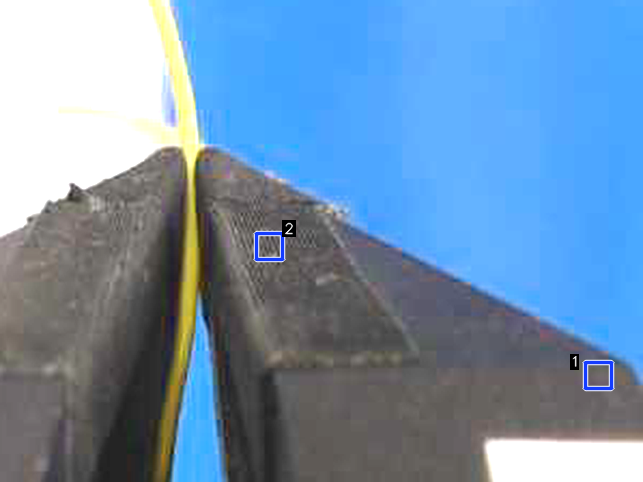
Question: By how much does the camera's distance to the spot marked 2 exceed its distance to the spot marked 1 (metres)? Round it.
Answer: approx. 0.03 metres

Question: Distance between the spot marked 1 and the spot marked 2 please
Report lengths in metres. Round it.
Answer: approx. 0.03 metres

